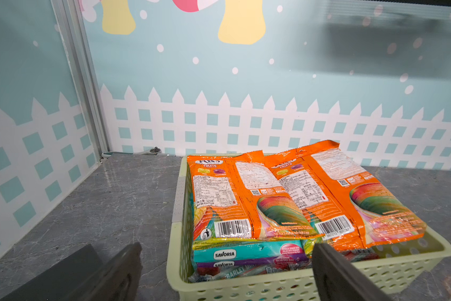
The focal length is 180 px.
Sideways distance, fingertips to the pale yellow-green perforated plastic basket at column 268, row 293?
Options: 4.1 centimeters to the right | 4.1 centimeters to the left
4.1 centimeters to the right
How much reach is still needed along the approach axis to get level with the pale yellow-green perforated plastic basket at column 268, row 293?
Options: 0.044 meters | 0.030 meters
0.030 meters
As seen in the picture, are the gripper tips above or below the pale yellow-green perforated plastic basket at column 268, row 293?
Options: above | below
above
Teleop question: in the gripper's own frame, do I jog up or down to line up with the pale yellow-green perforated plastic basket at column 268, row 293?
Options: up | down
down
